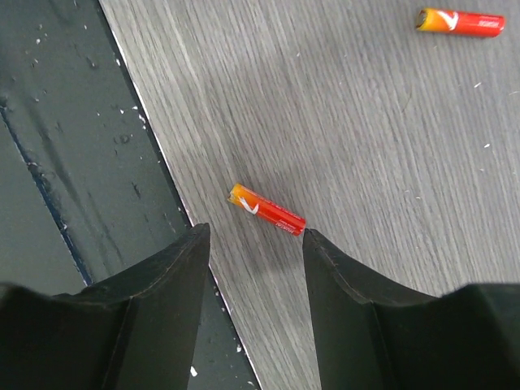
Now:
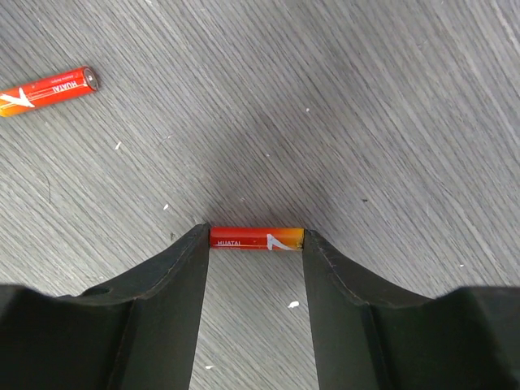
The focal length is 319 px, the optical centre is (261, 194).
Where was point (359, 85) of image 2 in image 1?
out of view
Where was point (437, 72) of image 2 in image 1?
out of view
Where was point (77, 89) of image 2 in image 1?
[492, 29]
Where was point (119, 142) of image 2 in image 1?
[479, 82]
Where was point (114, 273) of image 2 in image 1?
[420, 190]
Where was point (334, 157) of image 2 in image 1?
out of view
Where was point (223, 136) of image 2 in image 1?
out of view
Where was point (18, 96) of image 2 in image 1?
[452, 16]
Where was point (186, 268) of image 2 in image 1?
on the gripper
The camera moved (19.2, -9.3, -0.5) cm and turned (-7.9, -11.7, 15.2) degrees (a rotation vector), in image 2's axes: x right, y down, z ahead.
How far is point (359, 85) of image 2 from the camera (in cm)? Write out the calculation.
Same point in image 1: out of view, so can't triangulate
Estimated depth ≈ 13.1 cm
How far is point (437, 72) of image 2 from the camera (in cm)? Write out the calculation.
Same point in image 1: out of view, so can't triangulate
Estimated depth ≈ 12.9 cm
